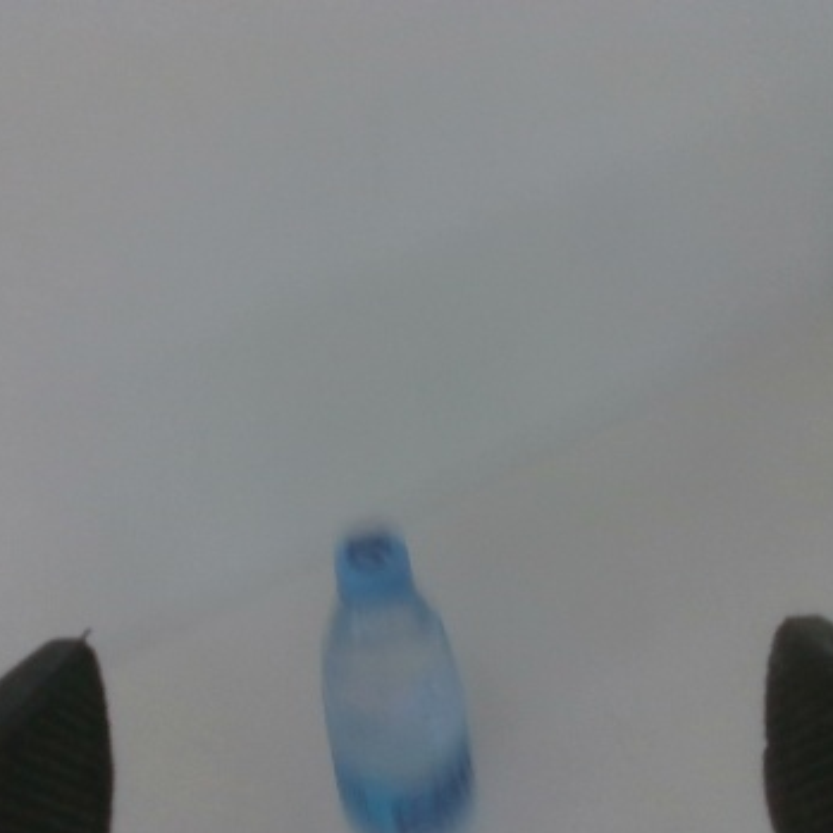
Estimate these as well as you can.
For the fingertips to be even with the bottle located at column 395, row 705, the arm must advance 28.2 cm.
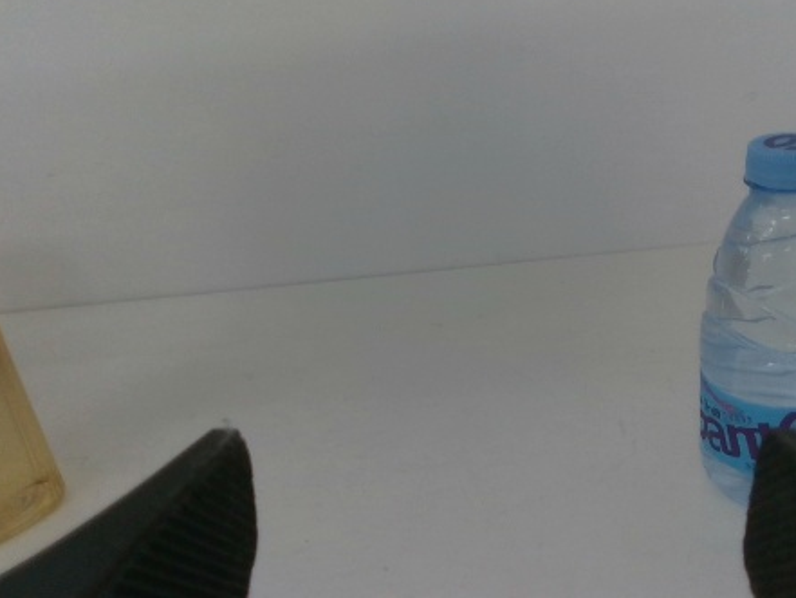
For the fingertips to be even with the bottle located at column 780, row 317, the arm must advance 21.0 cm.
